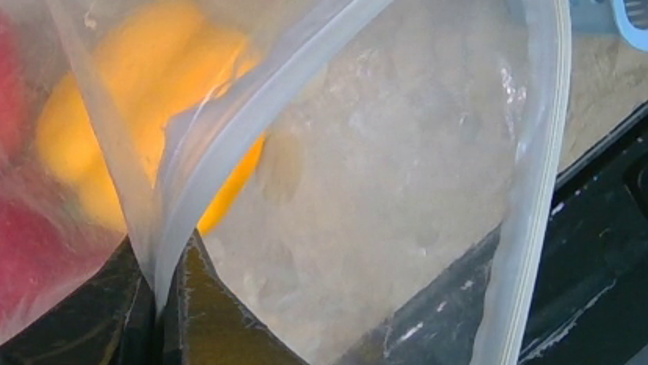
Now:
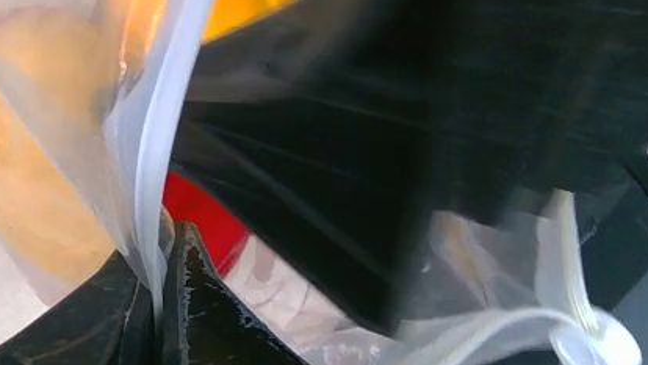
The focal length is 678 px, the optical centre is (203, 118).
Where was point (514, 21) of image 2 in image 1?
moved
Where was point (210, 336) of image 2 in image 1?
on the gripper
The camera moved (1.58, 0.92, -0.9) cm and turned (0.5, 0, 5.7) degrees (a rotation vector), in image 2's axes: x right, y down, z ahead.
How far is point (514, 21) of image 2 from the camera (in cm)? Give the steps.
Match in image 1: it moved, so can't triangulate
Depth ~ 8.2 cm
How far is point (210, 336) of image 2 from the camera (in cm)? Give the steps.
Match in image 1: it moves with the camera, so can't triangulate
Depth ~ 8.3 cm
